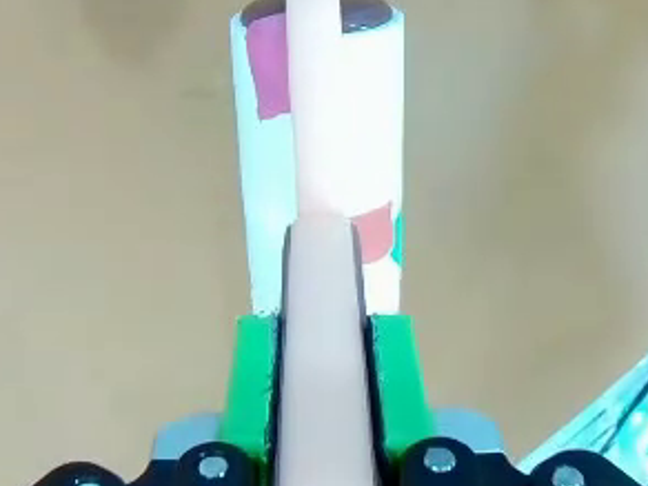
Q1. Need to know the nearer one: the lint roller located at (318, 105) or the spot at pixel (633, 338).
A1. That's the lint roller located at (318, 105).

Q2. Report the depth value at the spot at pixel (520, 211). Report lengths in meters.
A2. Depth: 0.520 m.

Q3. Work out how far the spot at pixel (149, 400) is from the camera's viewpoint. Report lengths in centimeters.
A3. About 42.2 cm.

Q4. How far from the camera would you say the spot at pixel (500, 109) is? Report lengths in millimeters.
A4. The spot at pixel (500, 109) sits about 485 mm away.

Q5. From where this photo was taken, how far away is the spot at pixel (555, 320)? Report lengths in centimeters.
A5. 57.3 cm.

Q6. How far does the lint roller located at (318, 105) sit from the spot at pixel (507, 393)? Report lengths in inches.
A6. Close to 17.6 in.

